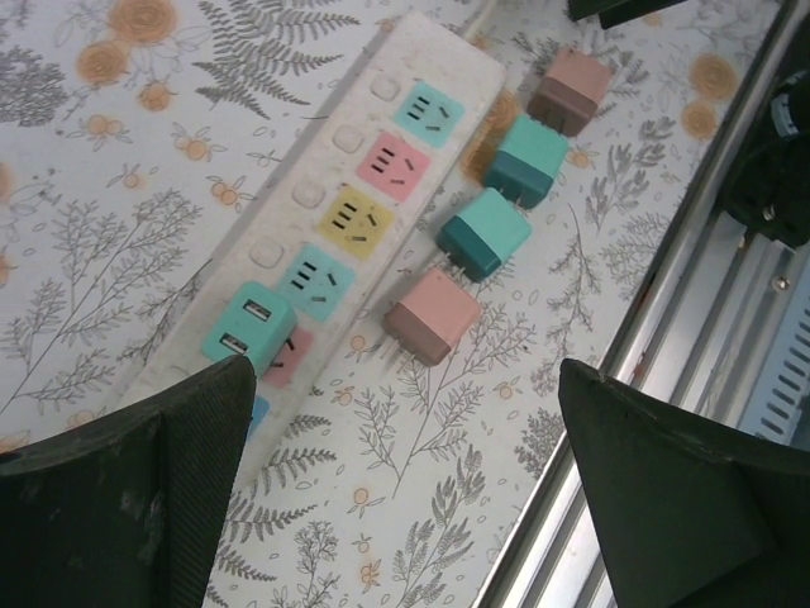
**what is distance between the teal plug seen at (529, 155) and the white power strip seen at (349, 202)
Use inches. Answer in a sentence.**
They're about 4.7 in apart.

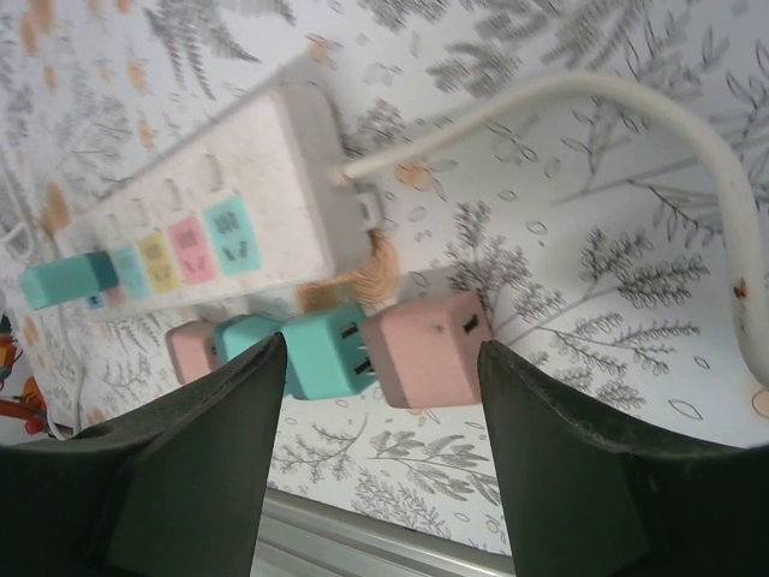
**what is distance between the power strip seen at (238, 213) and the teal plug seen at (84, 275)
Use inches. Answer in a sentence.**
They're about 6.3 in apart.

